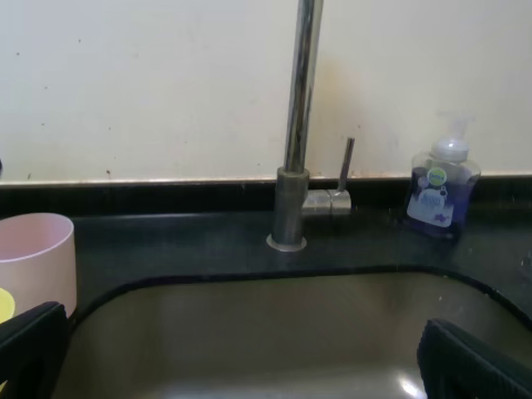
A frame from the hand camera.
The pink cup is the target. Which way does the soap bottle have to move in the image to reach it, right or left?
left

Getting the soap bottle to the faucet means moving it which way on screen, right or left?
left

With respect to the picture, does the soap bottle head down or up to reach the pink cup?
down

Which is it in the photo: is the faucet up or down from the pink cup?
up

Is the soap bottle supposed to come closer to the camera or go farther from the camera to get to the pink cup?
closer

